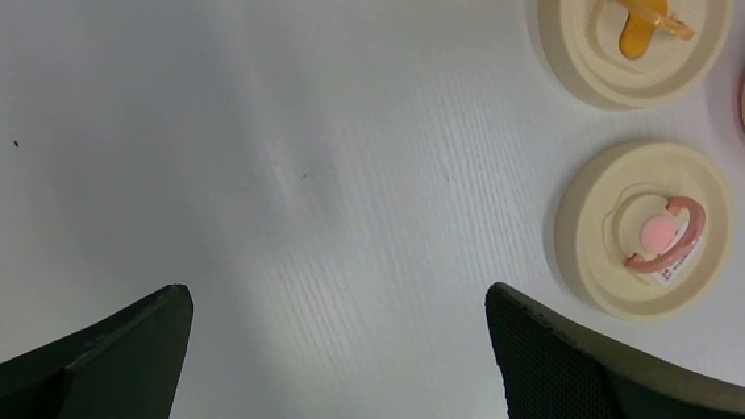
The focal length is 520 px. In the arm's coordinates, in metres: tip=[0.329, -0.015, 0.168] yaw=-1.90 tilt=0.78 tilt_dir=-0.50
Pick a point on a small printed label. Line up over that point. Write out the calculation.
Small printed label: at (667, 276)
Going straight down, the gripper lands at: (293, 238)
Offset right in the picture ≈ 0.238 m
Offset up in the picture ≈ -0.029 m
Picture right, in the arm's axes = (cos(yaw), sin(yaw)) = (cos(-1.90), sin(-1.90)) = (-0.323, -0.946)
Picture up, in the arm's axes = (-sin(yaw), cos(yaw)) = (0.946, -0.323)
Move = offset right × picture right + offset up × picture up = 0.238 × (-0.323, -0.946) + (-0.029) × (0.946, -0.323) = (-0.104, -0.216) m
New position = tip + move = (0.329, -0.015) + (-0.104, -0.216) = (0.225, -0.231) m
Length of the move = √((-0.104)² + (-0.216)²) = 0.240 m
Lined up before the move (within 0.02 m)? 0.240 ≥ 0.02, so no
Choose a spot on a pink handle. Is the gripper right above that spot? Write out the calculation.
Pink handle: at (679, 251)
Going straight down, the gripper lands at: (293, 238)
Offset right in the picture ≈ 0.218 m
Offset up in the picture ≈ -0.008 m
Picture right, in the arm's axes = (cos(yaw), sin(yaw)) = (cos(-1.90), sin(-1.90)) = (-0.323, -0.946)
Picture up, in the arm's axes = (-sin(yaw), cos(yaw)) = (0.946, -0.323)
Move = offset right × picture right + offset up × picture up = 0.218 × (-0.323, -0.946) + (-0.008) × (0.946, -0.323) = (-0.078, -0.204) m
New position = tip + move = (0.329, -0.015) + (-0.078, -0.204) = (0.251, -0.219) m
Length of the move = √((-0.078)² + (-0.204)²) = 0.218 m
Lined up (within 0.02 m)? 0.218 ≥ 0.02, so no
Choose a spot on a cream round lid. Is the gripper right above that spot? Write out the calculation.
Cream round lid: at (644, 224)
Going straight down, the gripper lands at: (293, 238)
Offset right in the picture ≈ 0.217 m
Offset up in the picture ≈ 0.005 m
Picture right, in the arm's axes = (cos(yaw), sin(yaw)) = (cos(-1.90), sin(-1.90)) = (-0.323, -0.946)
Picture up, in the arm's axes = (-sin(yaw), cos(yaw)) = (0.946, -0.323)
Move = offset right × picture right + offset up × picture up = 0.217 × (-0.323, -0.946) + 0.005 × (0.946, -0.323) = (-0.065, -0.207) m
New position = tip + move = (0.329, -0.015) + (-0.065, -0.207) = (0.264, -0.222) m
Length of the move = √((-0.065)² + (-0.207)²) = 0.217 m
Lined up (within 0.02 m)? 0.217 ≥ 0.02, so no
